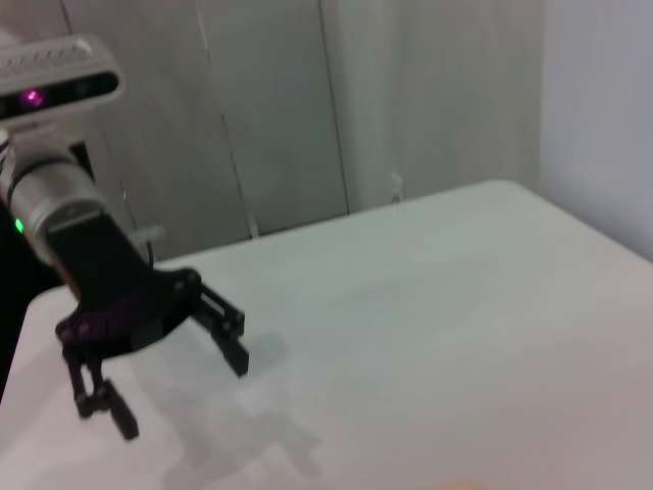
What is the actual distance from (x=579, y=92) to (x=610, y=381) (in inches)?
14.67

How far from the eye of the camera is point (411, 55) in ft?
3.970

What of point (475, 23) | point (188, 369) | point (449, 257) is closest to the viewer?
point (188, 369)

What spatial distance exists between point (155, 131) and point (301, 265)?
4.331ft

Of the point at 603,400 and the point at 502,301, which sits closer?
the point at 603,400

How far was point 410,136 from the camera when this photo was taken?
1331 millimetres

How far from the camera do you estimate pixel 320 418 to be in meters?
0.471

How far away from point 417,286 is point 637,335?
0.652 ft

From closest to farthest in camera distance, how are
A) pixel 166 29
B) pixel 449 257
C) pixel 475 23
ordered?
pixel 449 257, pixel 475 23, pixel 166 29

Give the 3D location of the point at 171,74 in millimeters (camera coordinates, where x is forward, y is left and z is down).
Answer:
(1795, 466, -498)

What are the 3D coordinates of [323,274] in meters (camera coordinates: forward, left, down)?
(0.661, 0.010, 0.030)

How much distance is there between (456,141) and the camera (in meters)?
1.103

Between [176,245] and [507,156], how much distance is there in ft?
4.411

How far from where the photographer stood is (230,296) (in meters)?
0.641

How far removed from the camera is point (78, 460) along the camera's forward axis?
462 mm

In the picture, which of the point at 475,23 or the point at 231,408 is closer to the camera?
the point at 231,408

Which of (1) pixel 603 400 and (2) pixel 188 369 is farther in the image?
(2) pixel 188 369

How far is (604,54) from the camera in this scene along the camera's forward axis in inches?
25.78

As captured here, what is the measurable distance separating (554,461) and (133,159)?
5.542 feet

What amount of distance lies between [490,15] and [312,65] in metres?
1.072

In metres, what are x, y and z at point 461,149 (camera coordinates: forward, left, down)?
(1.091, -0.226, -0.171)

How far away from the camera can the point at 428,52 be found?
3.719 ft

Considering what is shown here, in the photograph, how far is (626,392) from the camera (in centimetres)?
46.0
